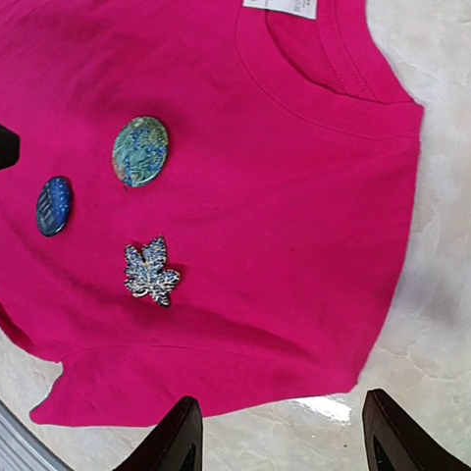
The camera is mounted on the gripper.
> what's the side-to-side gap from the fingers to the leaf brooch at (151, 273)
71 millimeters left
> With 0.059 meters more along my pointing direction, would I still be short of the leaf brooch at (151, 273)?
Yep
